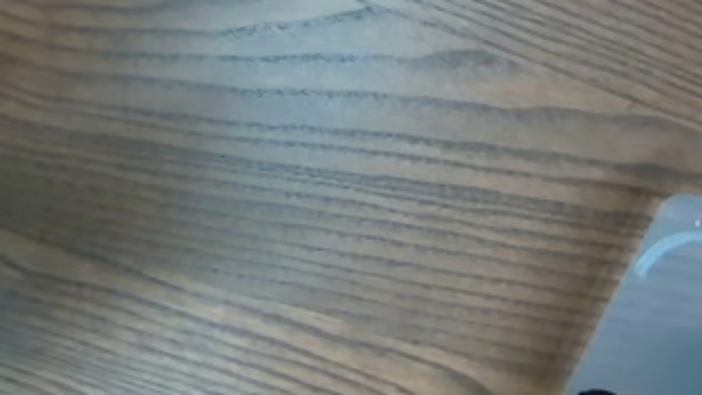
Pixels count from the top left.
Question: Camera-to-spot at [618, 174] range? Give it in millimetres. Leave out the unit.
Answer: 317

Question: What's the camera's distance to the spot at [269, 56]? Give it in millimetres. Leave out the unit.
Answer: 264

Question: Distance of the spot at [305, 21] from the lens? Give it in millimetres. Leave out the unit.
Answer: 266

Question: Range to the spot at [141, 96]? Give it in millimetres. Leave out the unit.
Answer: 253

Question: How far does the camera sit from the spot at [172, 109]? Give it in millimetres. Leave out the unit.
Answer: 257

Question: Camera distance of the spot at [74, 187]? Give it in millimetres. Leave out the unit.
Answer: 252

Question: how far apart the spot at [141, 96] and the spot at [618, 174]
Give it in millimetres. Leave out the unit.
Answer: 195

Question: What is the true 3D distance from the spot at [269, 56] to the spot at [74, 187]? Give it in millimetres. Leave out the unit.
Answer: 87

